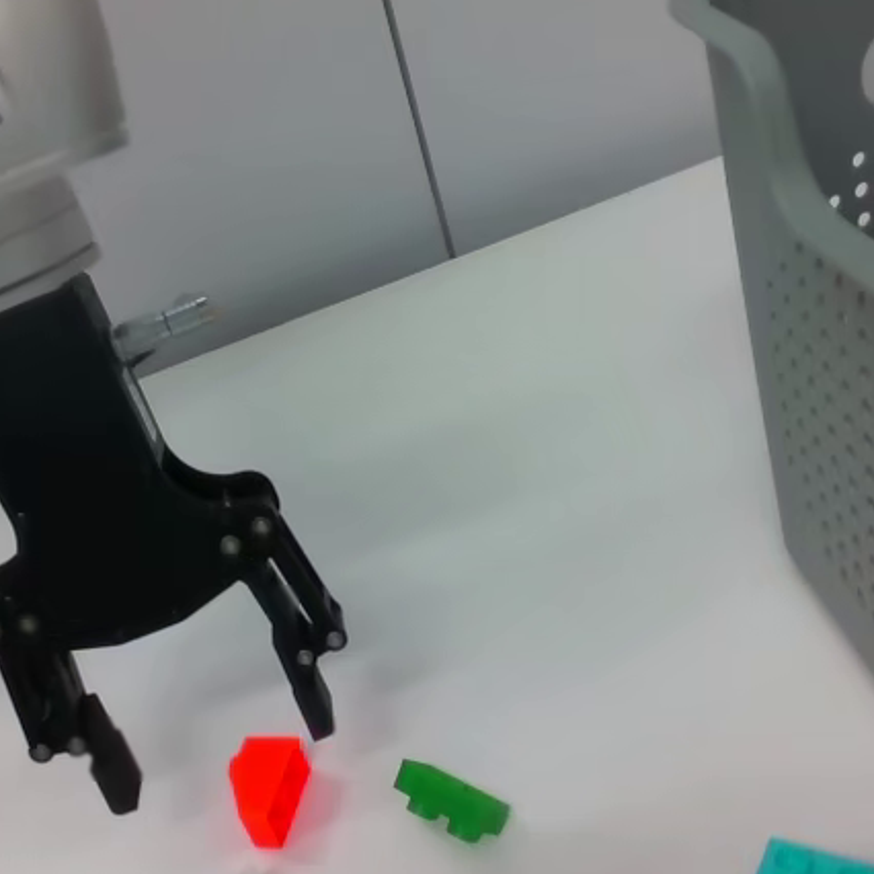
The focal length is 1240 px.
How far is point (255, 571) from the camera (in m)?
0.343
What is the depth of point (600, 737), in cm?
38.8
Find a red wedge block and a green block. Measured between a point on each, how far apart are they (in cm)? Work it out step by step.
Red wedge block: at (267, 786), depth: about 38.9 cm
Green block: at (454, 797), depth: about 37.4 cm
Gap in the image plane: about 5.7 cm
Depth gap = 38.9 - 37.4 = 1.5 cm
Total distance = sqrt(gap in the image plane^2 + depth gap^2) = sqrt(5.7^2 + 1.5^2) = 5.9 cm
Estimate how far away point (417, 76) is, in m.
0.646
